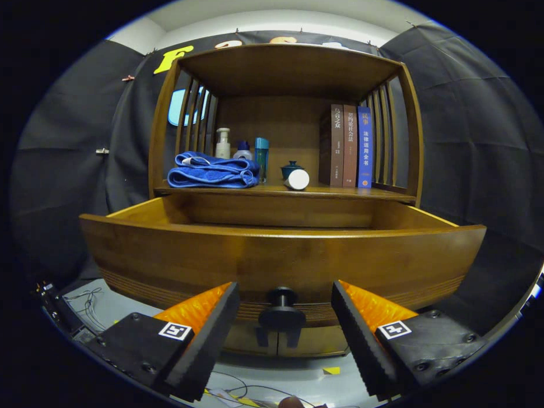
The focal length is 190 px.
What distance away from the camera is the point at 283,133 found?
61.9 centimetres

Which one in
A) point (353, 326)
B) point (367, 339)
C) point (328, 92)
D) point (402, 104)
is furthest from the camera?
point (402, 104)

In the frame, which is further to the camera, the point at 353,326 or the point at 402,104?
the point at 402,104

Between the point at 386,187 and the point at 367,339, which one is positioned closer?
the point at 367,339

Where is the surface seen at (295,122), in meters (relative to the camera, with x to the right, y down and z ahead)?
(0.078, -0.328, 0.607)

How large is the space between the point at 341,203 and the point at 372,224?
0.340 feet

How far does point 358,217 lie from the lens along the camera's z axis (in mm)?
410

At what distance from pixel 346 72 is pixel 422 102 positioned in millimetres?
714

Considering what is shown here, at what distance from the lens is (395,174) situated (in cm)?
38.0

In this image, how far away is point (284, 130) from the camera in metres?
0.617

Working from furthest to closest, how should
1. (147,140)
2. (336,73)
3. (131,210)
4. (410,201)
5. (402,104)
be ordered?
(147,140)
(402,104)
(336,73)
(410,201)
(131,210)

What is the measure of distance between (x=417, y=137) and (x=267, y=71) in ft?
1.373

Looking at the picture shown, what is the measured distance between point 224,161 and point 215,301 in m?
0.319

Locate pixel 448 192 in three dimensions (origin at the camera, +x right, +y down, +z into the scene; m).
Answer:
(0.761, -0.067, 0.561)

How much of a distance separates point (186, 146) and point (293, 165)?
30.9 centimetres

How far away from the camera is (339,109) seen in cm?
43.9

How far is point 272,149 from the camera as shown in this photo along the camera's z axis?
633mm

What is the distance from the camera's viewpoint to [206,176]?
13.46 inches

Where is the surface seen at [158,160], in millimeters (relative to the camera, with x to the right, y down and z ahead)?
(-236, -104, 337)

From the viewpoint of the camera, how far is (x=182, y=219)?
0.406m

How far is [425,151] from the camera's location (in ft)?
2.267

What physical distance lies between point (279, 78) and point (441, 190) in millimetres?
834

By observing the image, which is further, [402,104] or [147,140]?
[147,140]
